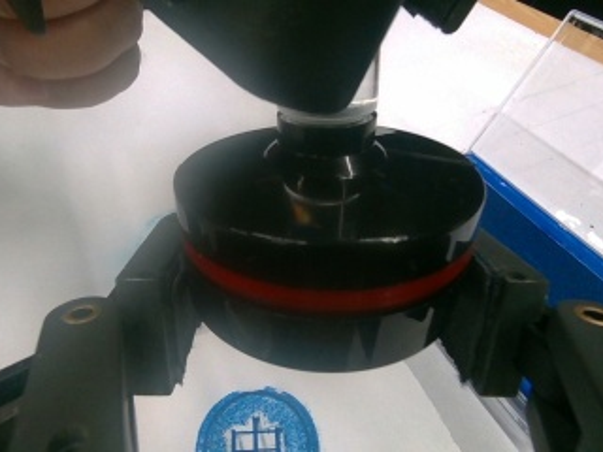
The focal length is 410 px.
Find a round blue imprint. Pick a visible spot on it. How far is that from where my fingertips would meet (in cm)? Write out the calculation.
Where the fingertips would meet: pixel (310, 257), depth ≈ 11.2 cm
Round blue imprint: pixel (260, 419), depth ≈ 15.7 cm
Forward = object depth − fingertip depth = 15.7 − 11.2 = 4.5 cm
Right of the fingertips ≈ -1.5 cm
Down from the fingertips ≈ 6.6 cm
Straight-line distance = √(forward² + right² + down²) = √(4.5² + (-1.5)² + 6.6²) = 8.1 cm
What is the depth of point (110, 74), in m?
0.130
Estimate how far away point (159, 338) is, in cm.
7.4
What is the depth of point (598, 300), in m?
0.178
